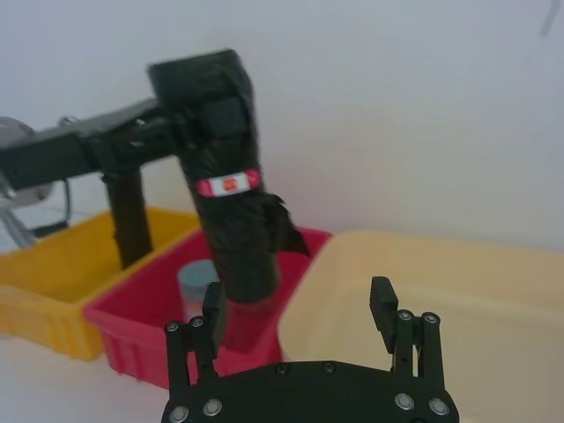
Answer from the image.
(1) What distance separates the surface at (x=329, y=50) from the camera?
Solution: Its depth is about 18.0 inches.
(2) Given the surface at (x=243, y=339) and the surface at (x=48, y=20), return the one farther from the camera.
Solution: The surface at (x=48, y=20) lies farther out.
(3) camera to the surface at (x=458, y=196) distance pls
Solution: Roughly 18.2 inches from the viewpoint.
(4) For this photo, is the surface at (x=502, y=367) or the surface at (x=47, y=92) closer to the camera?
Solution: The surface at (x=502, y=367) sits closer.
